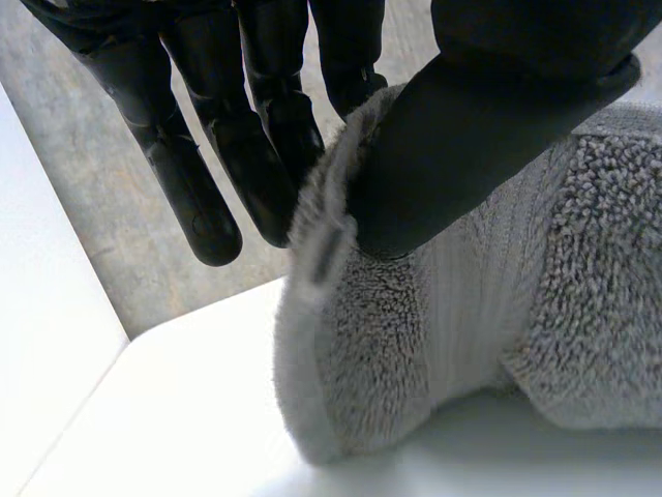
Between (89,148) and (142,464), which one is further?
(89,148)

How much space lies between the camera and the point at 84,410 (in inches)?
16.98

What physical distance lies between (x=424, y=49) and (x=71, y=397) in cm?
67.5

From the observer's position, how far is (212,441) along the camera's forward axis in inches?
11.78

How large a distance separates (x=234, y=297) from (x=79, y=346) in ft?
0.717

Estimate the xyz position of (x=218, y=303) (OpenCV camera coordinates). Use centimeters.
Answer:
(-17.7, 8.1, 63.4)

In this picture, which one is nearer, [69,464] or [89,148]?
[69,464]

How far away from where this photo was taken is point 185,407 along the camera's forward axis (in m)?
0.360

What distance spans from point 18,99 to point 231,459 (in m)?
0.573

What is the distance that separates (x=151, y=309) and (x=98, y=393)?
0.625ft

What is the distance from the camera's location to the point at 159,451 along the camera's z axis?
0.310m

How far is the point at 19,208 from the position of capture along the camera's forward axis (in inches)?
18.91

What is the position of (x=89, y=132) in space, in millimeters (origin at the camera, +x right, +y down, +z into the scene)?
(-346, -171, 574)

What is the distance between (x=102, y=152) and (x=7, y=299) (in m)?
0.259

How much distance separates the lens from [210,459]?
28.0 centimetres

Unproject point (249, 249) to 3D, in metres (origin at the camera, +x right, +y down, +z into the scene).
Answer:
(-0.131, -0.005, 0.648)

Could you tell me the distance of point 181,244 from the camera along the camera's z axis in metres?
0.625

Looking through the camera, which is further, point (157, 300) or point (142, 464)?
point (157, 300)

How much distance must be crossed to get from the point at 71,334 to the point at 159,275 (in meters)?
0.165

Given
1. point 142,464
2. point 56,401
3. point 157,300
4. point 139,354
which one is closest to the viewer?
point 142,464

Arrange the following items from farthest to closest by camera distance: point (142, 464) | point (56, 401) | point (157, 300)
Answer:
point (157, 300) > point (56, 401) > point (142, 464)

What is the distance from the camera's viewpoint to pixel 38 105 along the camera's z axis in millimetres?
556

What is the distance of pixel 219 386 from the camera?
374 millimetres
